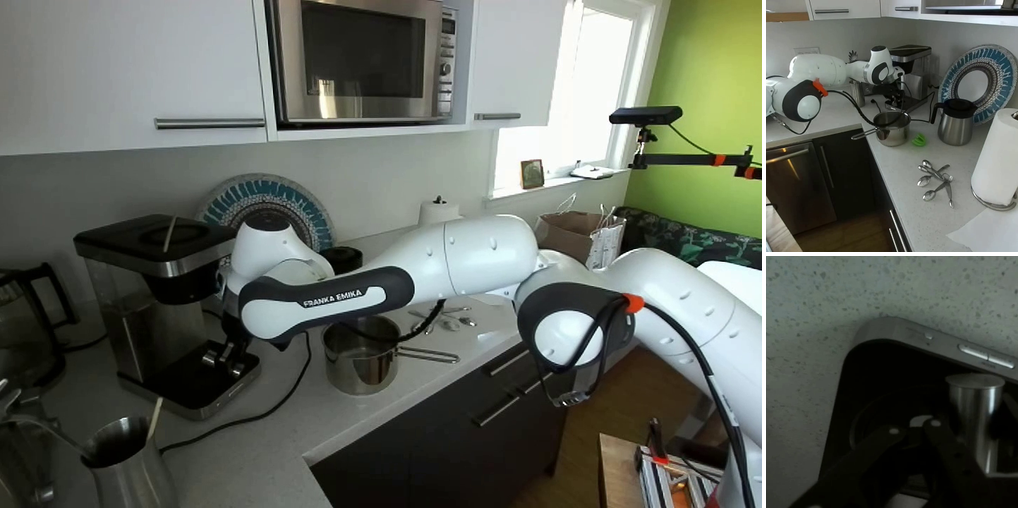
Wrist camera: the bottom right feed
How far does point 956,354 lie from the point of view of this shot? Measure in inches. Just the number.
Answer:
6.8
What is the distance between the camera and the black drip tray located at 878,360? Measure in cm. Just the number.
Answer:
17.4
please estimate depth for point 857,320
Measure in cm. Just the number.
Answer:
19.9
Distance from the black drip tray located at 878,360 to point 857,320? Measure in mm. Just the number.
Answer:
42
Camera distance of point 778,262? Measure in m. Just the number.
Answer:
0.180
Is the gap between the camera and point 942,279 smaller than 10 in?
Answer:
yes
